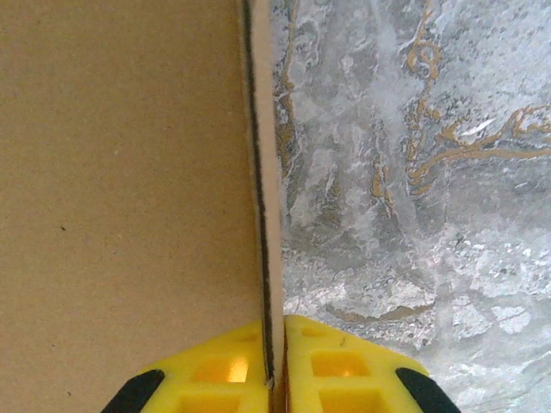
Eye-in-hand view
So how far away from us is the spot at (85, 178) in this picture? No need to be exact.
103 millimeters
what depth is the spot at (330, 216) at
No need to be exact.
111 millimeters
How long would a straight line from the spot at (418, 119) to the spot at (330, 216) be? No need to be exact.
41 millimeters
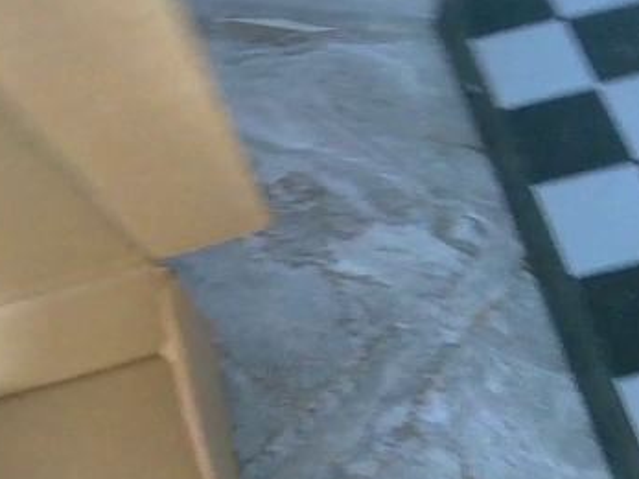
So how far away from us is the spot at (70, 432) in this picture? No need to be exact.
280 millimeters
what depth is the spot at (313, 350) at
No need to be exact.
294 millimeters
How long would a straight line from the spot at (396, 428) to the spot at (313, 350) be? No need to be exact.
47 millimeters
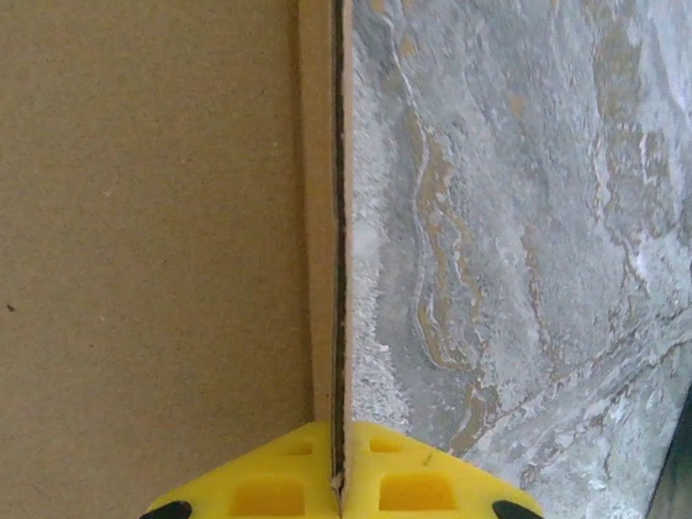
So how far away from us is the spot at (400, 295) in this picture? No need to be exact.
165 millimeters
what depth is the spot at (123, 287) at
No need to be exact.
116 millimeters
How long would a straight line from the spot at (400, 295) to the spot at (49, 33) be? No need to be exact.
120 millimeters
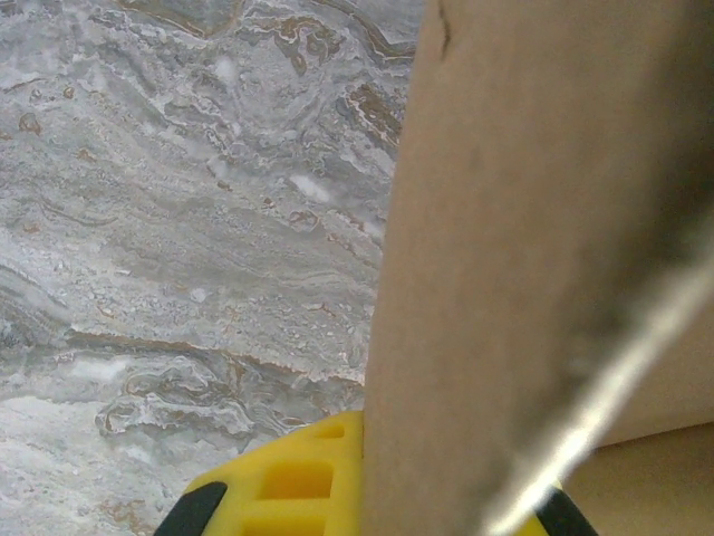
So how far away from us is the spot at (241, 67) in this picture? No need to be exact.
335 millimeters
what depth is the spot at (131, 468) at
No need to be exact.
297 millimeters
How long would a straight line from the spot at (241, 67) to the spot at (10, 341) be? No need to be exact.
253 millimeters
